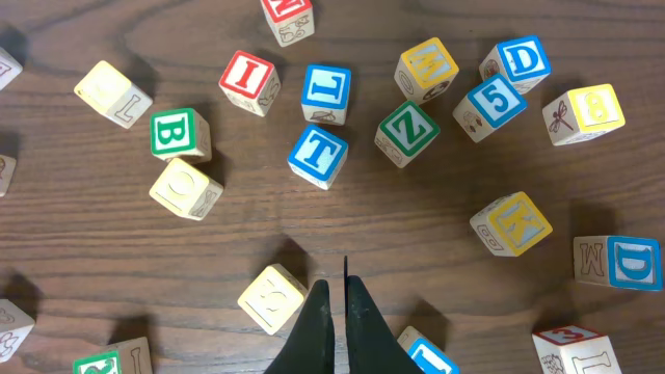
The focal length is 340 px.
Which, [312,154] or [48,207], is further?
[48,207]

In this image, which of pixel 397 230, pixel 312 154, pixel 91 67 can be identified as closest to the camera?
pixel 312 154

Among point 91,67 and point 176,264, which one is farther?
point 91,67

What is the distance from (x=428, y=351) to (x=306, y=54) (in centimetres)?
22.5

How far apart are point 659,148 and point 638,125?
0.070 ft

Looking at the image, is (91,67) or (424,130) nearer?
(424,130)

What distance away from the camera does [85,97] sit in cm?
23.0

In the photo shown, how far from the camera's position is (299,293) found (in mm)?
202

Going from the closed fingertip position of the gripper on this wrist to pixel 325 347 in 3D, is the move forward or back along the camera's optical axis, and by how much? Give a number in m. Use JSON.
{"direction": "back", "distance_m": 0.033}

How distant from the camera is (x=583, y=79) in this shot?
256 millimetres

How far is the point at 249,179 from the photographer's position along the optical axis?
247 mm

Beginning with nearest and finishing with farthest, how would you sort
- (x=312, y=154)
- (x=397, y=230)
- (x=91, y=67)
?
(x=312, y=154) → (x=397, y=230) → (x=91, y=67)

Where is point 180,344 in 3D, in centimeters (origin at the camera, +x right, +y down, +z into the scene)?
(-10.1, 10.8, 22.7)

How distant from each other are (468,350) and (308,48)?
0.813 ft

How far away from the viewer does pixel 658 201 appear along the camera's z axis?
0.238 metres

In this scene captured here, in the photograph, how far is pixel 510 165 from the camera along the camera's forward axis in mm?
245

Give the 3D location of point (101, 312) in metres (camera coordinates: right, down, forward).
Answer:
(-0.158, 0.088, 0.232)

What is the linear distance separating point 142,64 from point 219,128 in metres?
0.085

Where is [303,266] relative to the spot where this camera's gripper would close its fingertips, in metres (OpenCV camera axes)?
(-0.017, 0.021, 0.140)

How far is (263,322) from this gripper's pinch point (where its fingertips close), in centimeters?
12.1

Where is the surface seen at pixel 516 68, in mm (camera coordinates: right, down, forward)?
(127, -79, 226)

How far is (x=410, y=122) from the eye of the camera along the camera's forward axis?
0.221 m

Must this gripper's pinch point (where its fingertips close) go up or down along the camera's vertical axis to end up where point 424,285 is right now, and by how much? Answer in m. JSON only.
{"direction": "down", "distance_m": 0.033}

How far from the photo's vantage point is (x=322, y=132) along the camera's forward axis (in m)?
0.221

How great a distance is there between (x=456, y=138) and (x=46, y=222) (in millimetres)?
308

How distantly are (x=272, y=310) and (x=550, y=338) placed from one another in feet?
0.565

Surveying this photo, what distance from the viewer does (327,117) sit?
24.2cm
